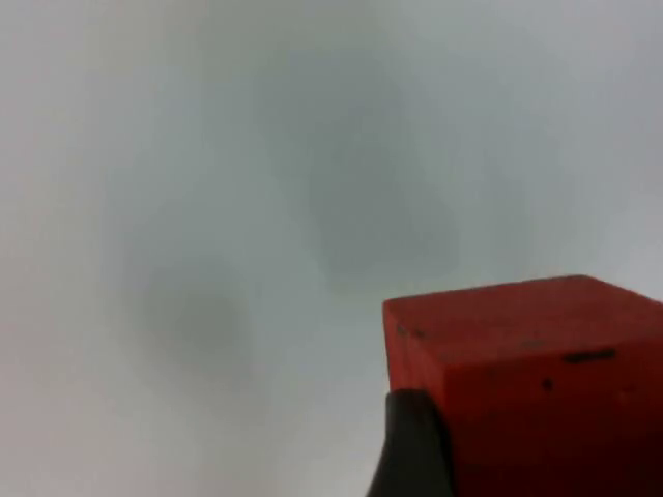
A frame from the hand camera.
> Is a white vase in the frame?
Nope
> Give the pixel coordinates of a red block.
x=524, y=374
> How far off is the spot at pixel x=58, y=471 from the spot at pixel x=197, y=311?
0.072 m
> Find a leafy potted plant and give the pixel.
Not in this picture
